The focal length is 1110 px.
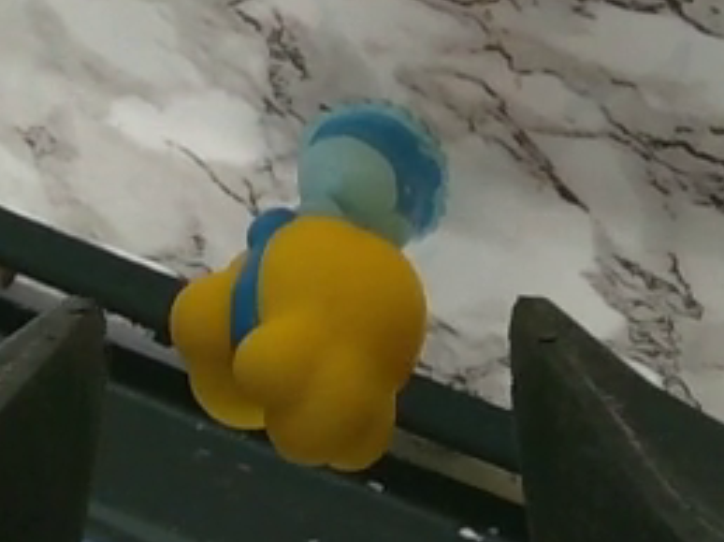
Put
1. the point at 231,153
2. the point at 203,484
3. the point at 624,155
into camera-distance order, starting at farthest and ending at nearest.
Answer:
the point at 203,484 > the point at 231,153 > the point at 624,155

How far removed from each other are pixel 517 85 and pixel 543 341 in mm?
47

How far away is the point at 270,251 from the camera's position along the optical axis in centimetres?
14.0

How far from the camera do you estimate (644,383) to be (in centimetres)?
11.0

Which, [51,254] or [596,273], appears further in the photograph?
[51,254]

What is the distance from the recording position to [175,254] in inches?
7.84

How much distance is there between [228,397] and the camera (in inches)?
5.59

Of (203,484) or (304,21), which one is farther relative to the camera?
(203,484)

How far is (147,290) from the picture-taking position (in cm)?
21.1

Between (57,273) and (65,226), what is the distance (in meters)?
0.018

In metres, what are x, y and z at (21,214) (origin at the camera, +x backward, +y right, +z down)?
(-0.205, -0.064, -0.011)

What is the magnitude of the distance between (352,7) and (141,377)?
0.106m

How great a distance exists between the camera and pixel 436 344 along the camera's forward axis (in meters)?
0.194

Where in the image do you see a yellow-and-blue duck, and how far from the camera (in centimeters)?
(315,299), 13.3 centimeters

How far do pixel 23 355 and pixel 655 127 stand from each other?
0.090 m

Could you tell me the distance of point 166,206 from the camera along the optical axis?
192 millimetres

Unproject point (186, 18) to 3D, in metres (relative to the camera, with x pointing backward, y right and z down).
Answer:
(-0.165, -0.027, -0.039)

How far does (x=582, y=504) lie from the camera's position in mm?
103
